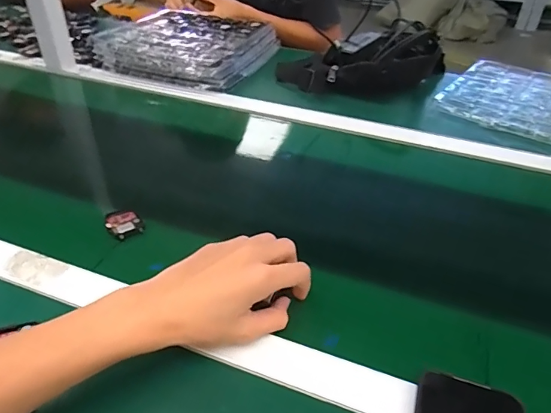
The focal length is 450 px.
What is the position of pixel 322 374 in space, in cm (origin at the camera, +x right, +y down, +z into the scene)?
(3.9, 14.0, 37.2)

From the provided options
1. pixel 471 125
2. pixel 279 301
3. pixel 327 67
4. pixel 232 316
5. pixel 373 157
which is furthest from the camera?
pixel 373 157

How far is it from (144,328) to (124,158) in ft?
3.91

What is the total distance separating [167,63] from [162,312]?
602 mm

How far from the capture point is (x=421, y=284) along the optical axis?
1.27m

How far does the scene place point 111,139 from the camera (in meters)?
1.35

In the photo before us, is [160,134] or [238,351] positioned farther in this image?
[160,134]

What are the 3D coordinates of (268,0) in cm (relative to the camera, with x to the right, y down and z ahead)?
(-2.0, -55.0, 119.0)

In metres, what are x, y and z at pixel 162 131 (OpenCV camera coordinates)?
(-0.365, -0.239, 1.435)

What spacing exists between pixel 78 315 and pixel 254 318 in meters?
0.14

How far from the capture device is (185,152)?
1434 mm

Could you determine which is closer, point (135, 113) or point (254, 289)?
point (254, 289)

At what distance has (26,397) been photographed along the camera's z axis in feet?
0.97

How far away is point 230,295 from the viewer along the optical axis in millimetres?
358

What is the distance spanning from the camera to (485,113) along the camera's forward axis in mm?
759

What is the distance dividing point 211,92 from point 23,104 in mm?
1028

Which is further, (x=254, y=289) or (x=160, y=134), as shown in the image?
(x=160, y=134)

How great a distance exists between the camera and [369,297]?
47.97 inches

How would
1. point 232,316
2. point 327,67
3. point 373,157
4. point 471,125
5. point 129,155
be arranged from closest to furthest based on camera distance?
point 232,316 < point 471,125 < point 327,67 < point 373,157 < point 129,155

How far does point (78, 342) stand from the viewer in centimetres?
31.1

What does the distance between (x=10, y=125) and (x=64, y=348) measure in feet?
4.86

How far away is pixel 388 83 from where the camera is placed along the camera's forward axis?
83.8 centimetres

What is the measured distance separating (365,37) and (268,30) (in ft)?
0.73
